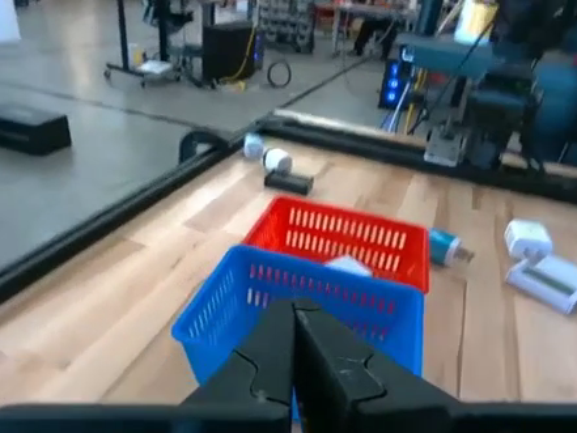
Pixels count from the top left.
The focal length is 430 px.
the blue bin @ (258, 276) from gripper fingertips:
244 mm
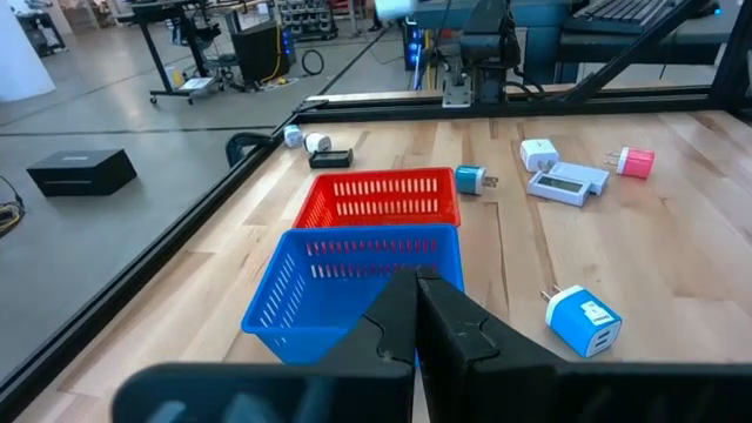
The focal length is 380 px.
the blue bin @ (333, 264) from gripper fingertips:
253 mm
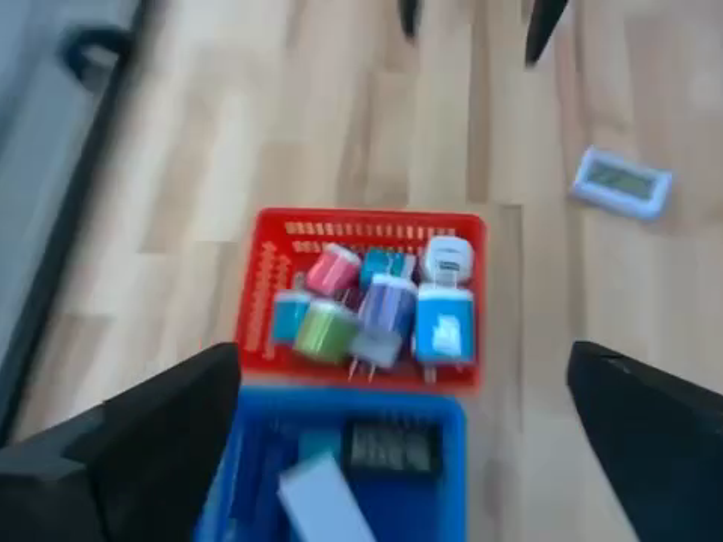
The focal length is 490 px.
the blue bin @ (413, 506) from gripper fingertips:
222 mm
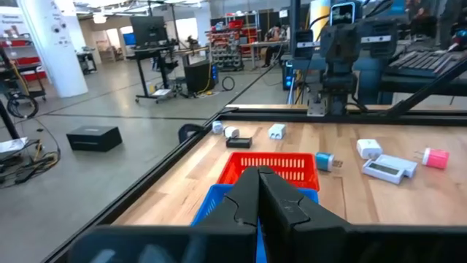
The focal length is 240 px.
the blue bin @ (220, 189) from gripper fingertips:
256 mm
